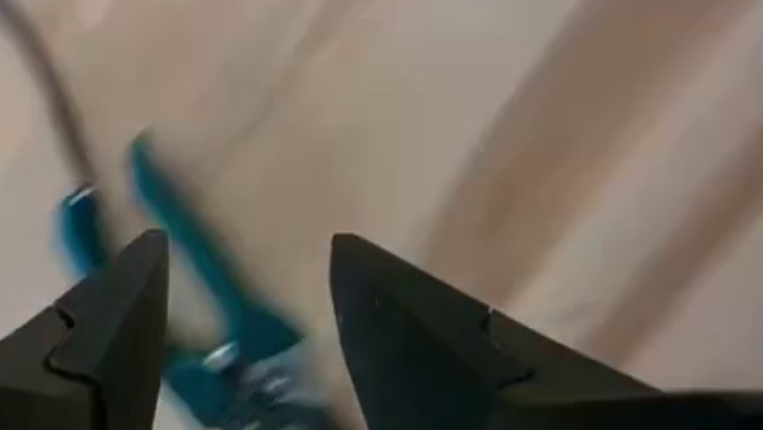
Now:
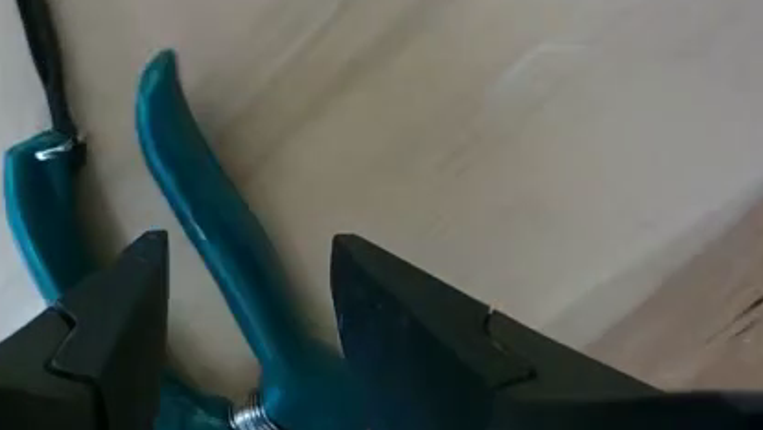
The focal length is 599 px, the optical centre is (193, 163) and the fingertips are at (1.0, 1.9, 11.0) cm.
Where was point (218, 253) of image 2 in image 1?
[192, 253]
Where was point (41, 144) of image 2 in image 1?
[73, 193]
